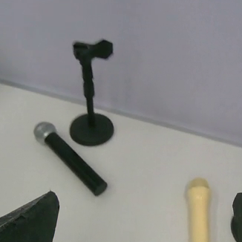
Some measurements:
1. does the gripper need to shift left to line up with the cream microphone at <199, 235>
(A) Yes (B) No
B
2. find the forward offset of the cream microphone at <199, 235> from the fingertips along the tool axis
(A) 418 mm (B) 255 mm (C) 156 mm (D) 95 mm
C
